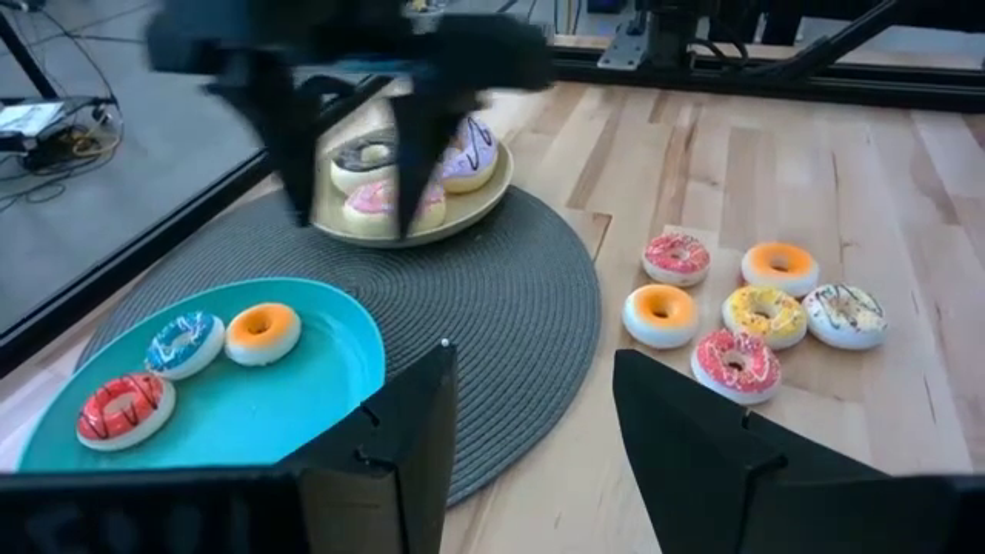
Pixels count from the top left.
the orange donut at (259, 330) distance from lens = 33.8cm
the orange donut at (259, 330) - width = 4.6cm
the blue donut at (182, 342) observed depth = 31.8cm
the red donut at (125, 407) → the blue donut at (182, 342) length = 4.8cm
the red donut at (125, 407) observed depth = 28.6cm
